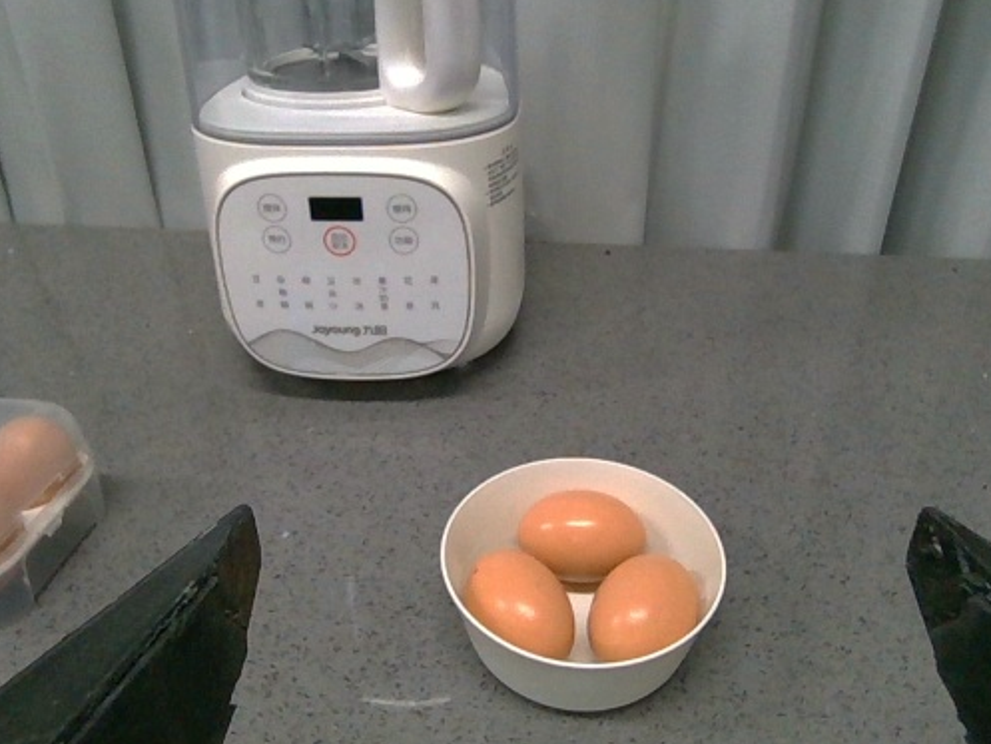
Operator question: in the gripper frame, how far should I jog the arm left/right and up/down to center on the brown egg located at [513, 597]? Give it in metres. Left 0.005 metres, then down 0.177 metres
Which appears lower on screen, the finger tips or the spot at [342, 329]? The finger tips
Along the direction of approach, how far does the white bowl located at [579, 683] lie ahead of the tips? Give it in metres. 0.120 metres
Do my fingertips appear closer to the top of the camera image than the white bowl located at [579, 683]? Yes
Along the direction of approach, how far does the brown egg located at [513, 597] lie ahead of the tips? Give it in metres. 0.151 metres
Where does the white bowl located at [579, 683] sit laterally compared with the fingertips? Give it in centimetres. Right 2.0 centimetres
